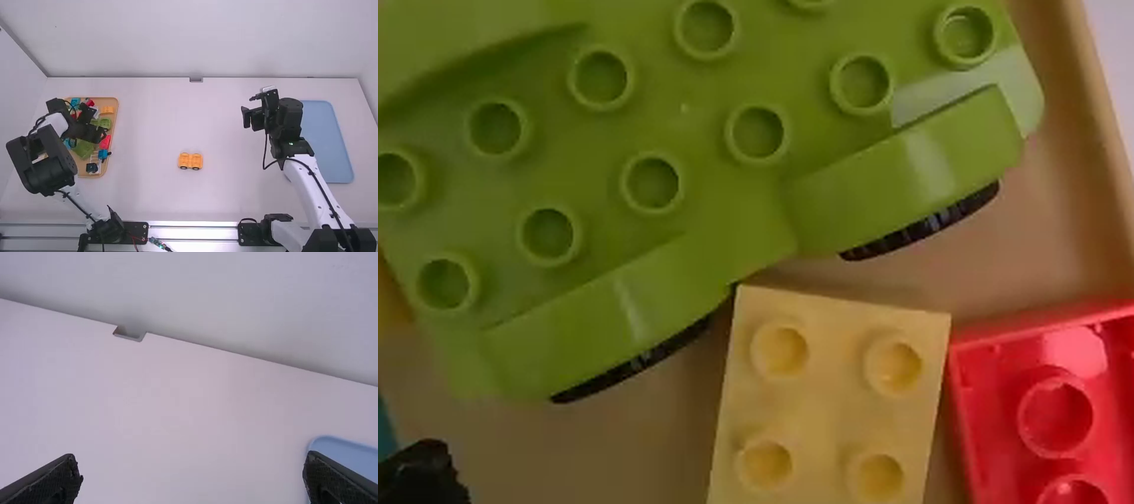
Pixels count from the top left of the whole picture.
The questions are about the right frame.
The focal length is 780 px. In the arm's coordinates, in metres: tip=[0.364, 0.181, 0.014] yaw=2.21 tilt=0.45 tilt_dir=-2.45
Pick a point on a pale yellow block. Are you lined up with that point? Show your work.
Pale yellow block: at (827, 429)
Going straight down, the gripper lands at: (822, 440)
Error right in the image ≈ 0.000 m
Error up in the image ≈ 0.002 m
Image right, in the arm's axes = (cos(yaw), sin(yaw)) = (cos(2.21), sin(2.21)) = (-0.597, 0.803)
Image up, in the arm's axes = (-sin(yaw), cos(yaw)) = (-0.803, -0.597)
Move = error right * image right + error up * image up = 0.000 * (-0.597, 0.803) + 0.002 * (-0.803, -0.597) = (-0.002, -0.001) m
New position = tip + move = (0.364, 0.181) + (-0.002, -0.001) = (0.362, 0.180) m
Distance to move = sqrt((-0.002)^2 + (-0.001)^2) = 0.002 m
Lined up (within 0.02 m)? 0.002 < 0.02, so yes
